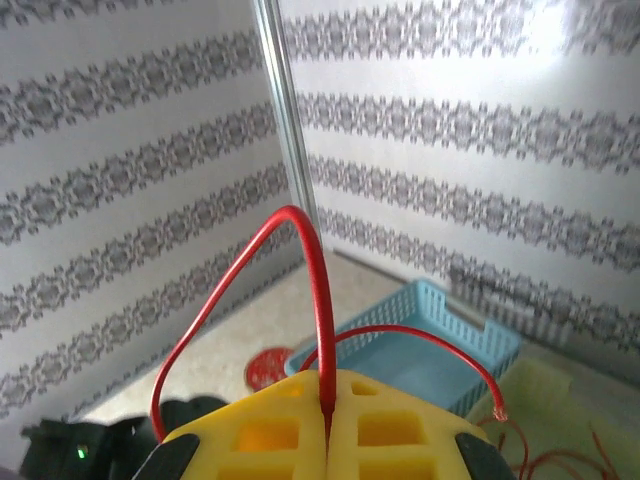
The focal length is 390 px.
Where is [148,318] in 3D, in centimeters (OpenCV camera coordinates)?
(-34.1, 14.8, 77.8)

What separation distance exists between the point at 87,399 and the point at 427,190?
2.440 ft

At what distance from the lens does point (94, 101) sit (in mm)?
603

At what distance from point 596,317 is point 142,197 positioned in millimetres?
764

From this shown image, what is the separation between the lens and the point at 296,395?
80mm

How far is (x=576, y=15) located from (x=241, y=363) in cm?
69.8

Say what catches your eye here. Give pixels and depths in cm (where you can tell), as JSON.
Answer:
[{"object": "wallpaper", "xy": [120, 160], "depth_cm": 65.4}, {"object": "thin red looping wire", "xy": [319, 290]}]

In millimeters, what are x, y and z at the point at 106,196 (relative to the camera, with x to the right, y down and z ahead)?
(-359, -80, 657)

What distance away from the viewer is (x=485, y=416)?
1.640ft

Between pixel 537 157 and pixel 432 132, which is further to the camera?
pixel 432 132

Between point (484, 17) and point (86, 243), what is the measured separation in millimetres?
690

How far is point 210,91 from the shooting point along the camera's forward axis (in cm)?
72.7

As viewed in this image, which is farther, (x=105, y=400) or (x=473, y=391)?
(x=105, y=400)

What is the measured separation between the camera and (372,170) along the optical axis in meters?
0.771

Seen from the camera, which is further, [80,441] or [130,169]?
[130,169]

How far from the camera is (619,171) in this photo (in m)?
0.474

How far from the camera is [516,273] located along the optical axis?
2.117ft

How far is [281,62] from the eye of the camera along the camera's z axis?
78.2cm
